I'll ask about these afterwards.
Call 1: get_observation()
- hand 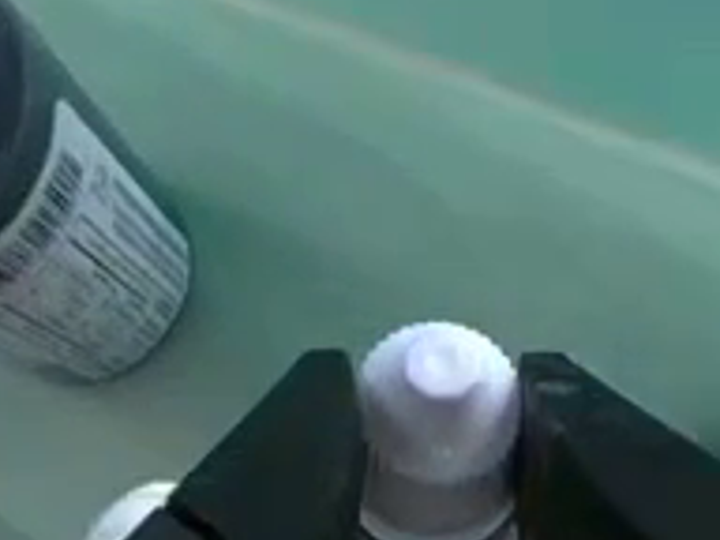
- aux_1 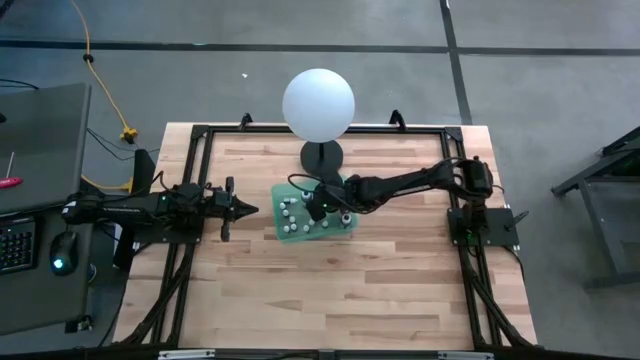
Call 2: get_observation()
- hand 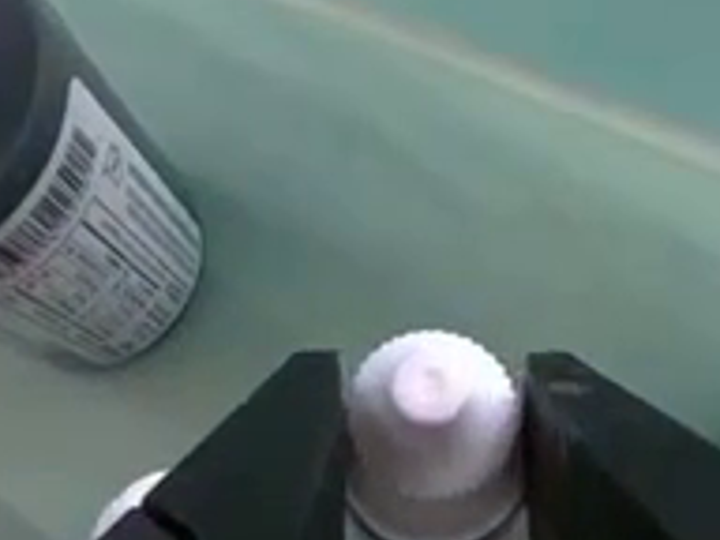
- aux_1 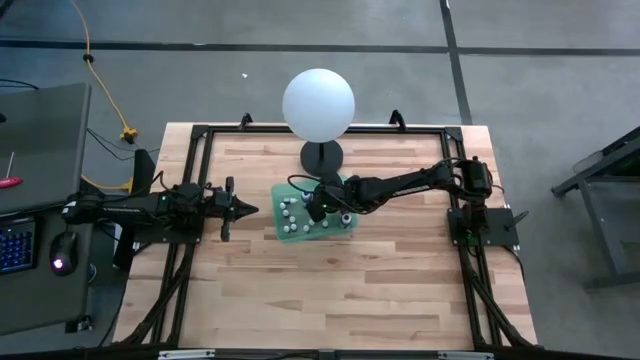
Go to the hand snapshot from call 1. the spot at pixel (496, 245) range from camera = 18.1 cm
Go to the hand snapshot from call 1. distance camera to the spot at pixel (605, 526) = 7.8 cm
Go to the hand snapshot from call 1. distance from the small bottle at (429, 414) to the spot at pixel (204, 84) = 10.4 cm
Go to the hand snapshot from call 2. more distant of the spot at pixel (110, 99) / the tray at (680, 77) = the tray at (680, 77)
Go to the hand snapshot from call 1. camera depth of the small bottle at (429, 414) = 9.8 cm
